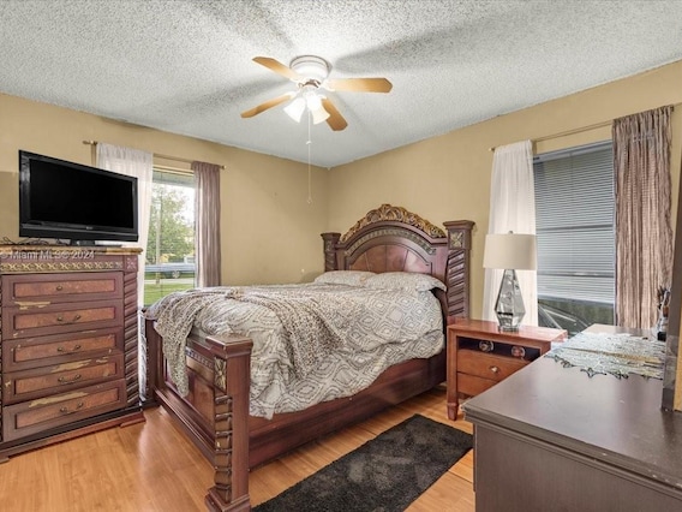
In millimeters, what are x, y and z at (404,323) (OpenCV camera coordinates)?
(502, 545, 2860)

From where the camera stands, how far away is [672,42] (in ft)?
7.22

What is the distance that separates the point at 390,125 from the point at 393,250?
133 centimetres

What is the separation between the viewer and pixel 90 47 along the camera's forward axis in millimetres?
2107

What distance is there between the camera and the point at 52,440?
2287 millimetres

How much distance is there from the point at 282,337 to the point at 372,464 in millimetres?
974

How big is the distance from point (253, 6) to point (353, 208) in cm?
299

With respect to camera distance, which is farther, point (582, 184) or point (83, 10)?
point (582, 184)

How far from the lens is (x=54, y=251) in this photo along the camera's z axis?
2328 millimetres

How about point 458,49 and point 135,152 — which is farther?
point 135,152

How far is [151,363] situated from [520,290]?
10.5 feet

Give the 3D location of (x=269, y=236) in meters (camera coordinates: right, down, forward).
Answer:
(-0.90, -0.25, 4.38)

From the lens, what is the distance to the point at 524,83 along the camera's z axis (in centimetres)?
268

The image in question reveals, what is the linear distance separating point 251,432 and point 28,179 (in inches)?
90.8

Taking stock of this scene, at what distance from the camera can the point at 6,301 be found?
2.18m

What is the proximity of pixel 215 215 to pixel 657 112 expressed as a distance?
3.78 m

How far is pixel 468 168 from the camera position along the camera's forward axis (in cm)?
348

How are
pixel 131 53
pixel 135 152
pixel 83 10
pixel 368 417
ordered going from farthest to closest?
pixel 135 152
pixel 368 417
pixel 131 53
pixel 83 10

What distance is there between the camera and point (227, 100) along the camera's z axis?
9.37 ft

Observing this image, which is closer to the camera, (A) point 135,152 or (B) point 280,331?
(B) point 280,331

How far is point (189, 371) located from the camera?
225 centimetres

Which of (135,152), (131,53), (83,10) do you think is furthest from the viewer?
(135,152)

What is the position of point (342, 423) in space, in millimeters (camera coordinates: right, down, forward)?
(8, 1180, 2486)
